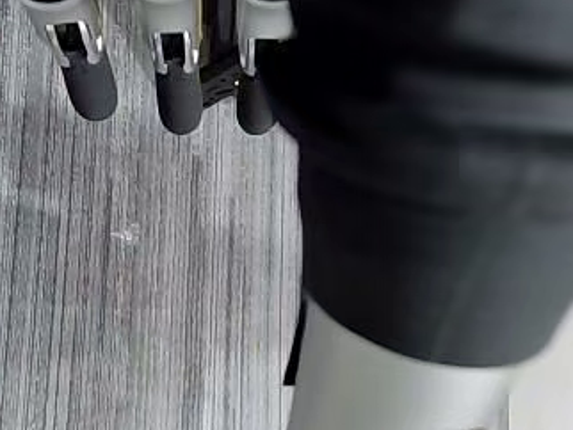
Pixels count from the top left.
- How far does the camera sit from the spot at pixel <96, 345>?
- 61.9 cm.
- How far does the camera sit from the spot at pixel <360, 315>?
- 7.7 cm.
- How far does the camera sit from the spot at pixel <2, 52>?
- 60.0 cm.
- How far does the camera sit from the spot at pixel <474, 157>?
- 6.0 cm.
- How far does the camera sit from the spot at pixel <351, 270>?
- 7.4 cm.
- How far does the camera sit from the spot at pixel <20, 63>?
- 61.0 cm.
